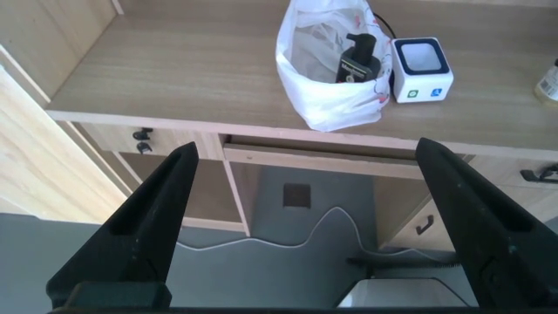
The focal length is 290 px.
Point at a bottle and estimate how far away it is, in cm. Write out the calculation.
Position in the image: (359, 64)
Endpoints: (341, 58), (376, 58)
Size in pixels = 376 - 341 = 35 px
Real size ≈ 5.4 cm
Distance from the camera = focal length · real size / size in pixels = 290 · 5.4 / 35 = 44.7 cm
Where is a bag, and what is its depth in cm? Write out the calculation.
Position in the image: (334, 105)
Endpoints: (277, 65), (391, 65)
Size in pixels = 391 - 277 = 114 px
Real size ≈ 18.7 cm
Distance from the camera = focal length · real size / size in pixels = 290 · 18.7 / 114 = 47.6 cm
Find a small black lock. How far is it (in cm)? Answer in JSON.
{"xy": [142, 146], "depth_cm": 57.6}
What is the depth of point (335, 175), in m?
1.26
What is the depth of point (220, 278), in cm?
102.0
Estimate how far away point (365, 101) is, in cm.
45.0
